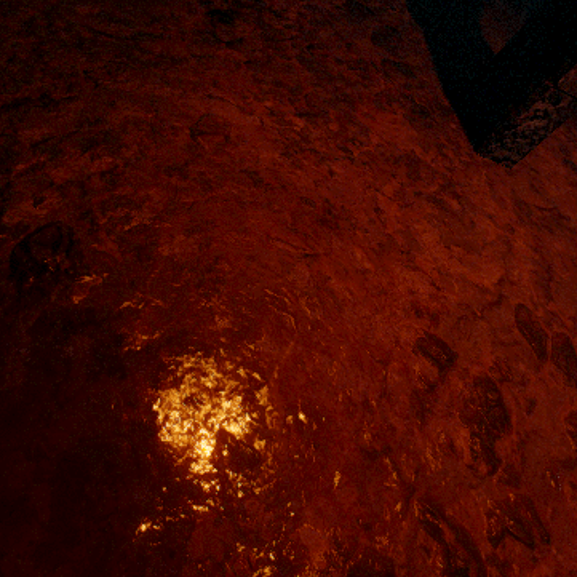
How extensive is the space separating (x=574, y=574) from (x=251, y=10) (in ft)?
8.09

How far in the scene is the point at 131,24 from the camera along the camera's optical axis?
1.87 m

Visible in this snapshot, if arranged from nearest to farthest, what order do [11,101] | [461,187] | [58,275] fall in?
[58,275]
[11,101]
[461,187]

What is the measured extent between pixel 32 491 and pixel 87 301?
396 mm

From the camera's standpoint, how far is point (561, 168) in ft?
9.52

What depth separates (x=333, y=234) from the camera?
172 cm

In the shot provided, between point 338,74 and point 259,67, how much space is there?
0.46m

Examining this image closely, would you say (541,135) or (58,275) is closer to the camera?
(58,275)

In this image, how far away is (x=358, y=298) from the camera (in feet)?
5.20

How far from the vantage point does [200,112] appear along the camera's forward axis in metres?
1.73

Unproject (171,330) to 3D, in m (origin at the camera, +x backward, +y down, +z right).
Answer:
(-1.20, 0.09, -0.28)

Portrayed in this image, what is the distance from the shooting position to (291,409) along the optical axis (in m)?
1.28

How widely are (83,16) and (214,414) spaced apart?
152 cm

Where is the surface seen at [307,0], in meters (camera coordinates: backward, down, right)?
(-2.63, -1.56, 0.10)

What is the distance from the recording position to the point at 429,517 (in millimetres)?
1372

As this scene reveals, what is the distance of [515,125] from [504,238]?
1.94ft

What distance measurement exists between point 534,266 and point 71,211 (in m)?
1.85

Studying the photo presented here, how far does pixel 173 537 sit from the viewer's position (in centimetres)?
105

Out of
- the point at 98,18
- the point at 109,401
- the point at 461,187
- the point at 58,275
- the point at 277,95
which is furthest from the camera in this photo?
the point at 461,187

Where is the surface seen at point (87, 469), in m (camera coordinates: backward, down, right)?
(-1.02, 0.35, -0.40)

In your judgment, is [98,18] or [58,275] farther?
[98,18]

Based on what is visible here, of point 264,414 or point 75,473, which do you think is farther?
point 264,414

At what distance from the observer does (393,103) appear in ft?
8.08
